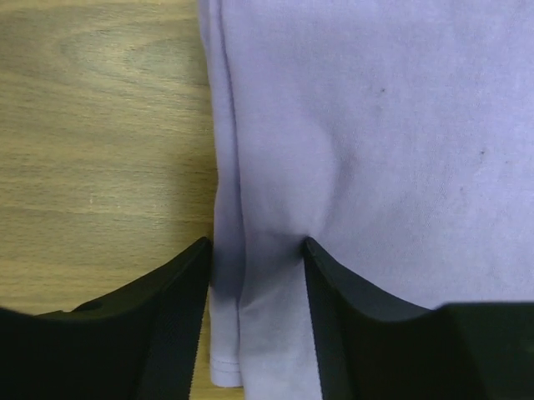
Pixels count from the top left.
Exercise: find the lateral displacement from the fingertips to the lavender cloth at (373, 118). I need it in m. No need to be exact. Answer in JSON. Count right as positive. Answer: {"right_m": 0.05}
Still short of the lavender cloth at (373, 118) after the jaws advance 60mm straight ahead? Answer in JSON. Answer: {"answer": false}
